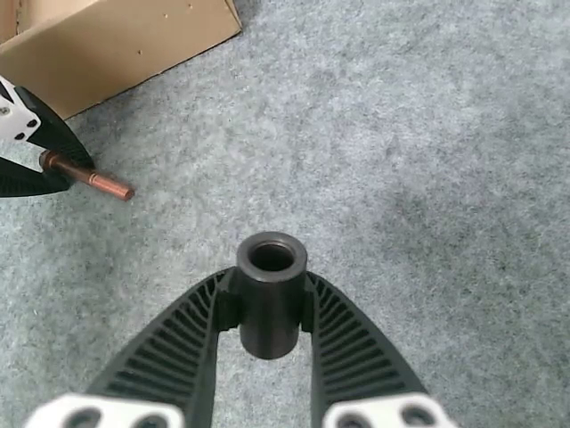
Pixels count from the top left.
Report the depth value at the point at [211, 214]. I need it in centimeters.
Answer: Estimated at 25 centimeters.
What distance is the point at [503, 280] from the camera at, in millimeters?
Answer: Its depth is about 192 millimeters.
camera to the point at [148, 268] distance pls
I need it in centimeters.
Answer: Looks like 25 centimeters.
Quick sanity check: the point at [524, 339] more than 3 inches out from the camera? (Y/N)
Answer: Y
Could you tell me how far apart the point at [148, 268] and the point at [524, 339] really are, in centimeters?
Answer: I'd say 20 centimeters.
